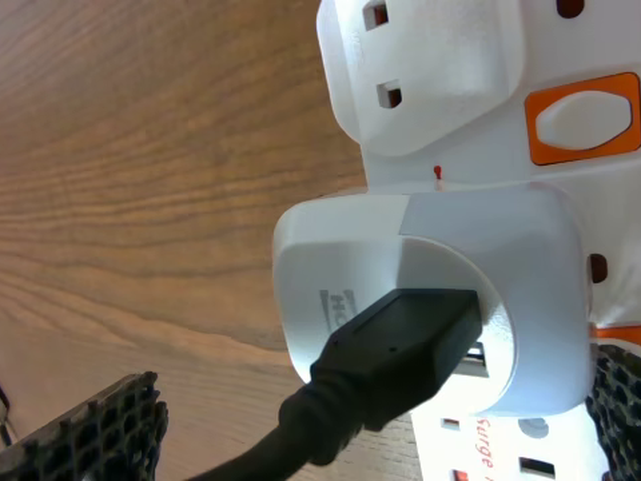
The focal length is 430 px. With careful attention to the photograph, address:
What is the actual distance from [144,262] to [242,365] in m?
0.078

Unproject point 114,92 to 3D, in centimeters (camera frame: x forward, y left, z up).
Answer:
(21.3, 9.7, 7.0)

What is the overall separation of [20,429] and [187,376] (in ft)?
1.138

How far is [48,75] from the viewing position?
0.243m

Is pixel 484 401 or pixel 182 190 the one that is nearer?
pixel 484 401

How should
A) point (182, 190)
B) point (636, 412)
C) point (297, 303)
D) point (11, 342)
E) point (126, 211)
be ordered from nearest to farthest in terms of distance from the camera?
1. point (636, 412)
2. point (297, 303)
3. point (182, 190)
4. point (126, 211)
5. point (11, 342)

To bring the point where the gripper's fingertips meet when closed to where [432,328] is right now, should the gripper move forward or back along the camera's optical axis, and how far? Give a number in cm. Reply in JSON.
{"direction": "back", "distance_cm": 3.6}

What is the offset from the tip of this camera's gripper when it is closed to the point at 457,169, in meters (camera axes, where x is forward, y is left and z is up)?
(0.003, -0.024, 0.051)

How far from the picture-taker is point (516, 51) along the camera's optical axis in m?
0.083

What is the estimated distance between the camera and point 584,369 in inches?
2.74

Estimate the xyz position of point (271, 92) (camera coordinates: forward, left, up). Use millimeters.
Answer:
(156, 17, 53)

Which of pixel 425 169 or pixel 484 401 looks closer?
pixel 484 401

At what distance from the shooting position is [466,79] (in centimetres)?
8.9

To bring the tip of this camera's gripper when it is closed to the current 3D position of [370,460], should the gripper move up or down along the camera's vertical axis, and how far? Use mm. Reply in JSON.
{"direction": "down", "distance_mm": 57}

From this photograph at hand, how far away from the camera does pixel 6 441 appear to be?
1.612ft

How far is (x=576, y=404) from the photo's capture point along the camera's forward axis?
0.073 metres

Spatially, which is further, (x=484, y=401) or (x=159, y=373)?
(x=159, y=373)

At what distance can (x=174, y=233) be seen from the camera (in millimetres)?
215

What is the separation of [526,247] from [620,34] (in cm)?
4.8

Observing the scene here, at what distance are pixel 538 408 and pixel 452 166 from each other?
0.054m

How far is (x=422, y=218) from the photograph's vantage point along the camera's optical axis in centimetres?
7.7

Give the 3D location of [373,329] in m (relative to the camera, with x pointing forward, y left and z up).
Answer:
(0.062, -0.008, -0.013)

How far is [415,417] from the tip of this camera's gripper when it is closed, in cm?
4.1

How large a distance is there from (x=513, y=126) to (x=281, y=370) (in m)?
0.148

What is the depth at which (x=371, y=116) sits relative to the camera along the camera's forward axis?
0.342ft

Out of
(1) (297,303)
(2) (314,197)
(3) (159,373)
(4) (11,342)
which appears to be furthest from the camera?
(4) (11,342)

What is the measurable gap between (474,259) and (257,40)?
0.400 ft
